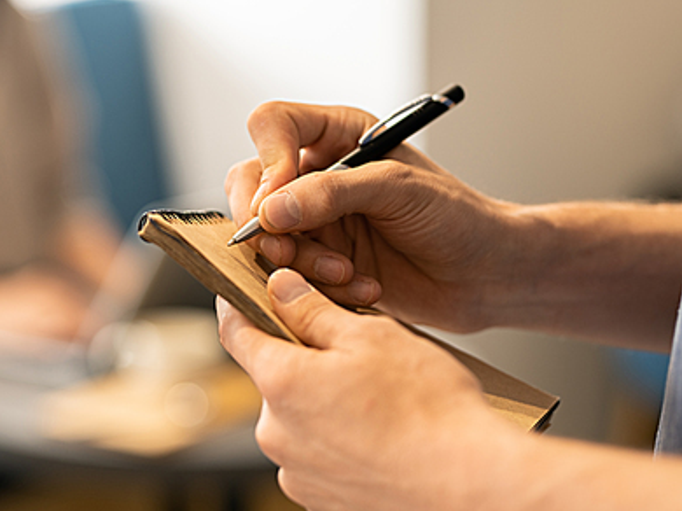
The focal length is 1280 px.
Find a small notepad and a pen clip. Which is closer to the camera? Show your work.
Small notepad: at (254, 301), depth ≈ 45.5 cm
Pen clip: at (392, 119), depth ≈ 54.3 cm
Compare the depths: 45.5 < 54.3
Closer: small notepad
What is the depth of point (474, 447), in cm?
38.7
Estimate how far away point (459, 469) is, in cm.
38.7
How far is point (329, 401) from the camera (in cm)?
41.4
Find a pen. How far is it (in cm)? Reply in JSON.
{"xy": [382, 139], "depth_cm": 54.0}
